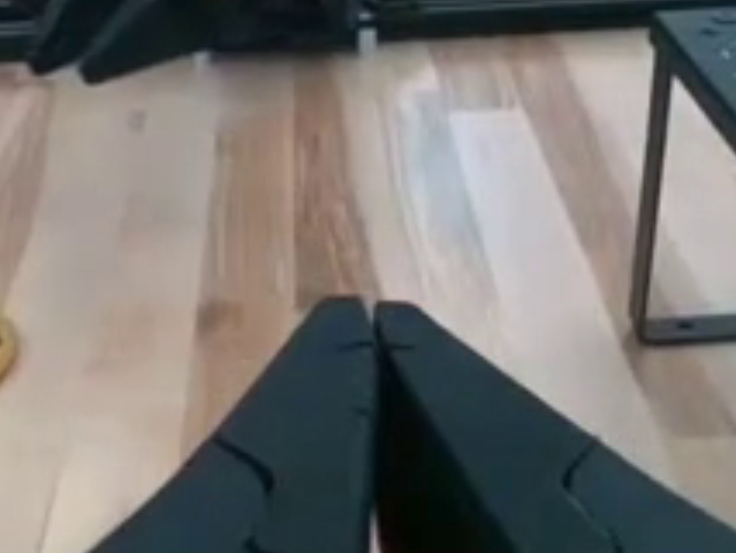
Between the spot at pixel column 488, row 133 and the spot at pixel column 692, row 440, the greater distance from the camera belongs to the spot at pixel column 488, row 133.
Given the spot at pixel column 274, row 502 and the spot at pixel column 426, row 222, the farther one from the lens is the spot at pixel column 426, row 222.
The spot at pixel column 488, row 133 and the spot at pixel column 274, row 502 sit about 55.3 cm from each other.
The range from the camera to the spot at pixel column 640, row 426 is 42.7 cm.
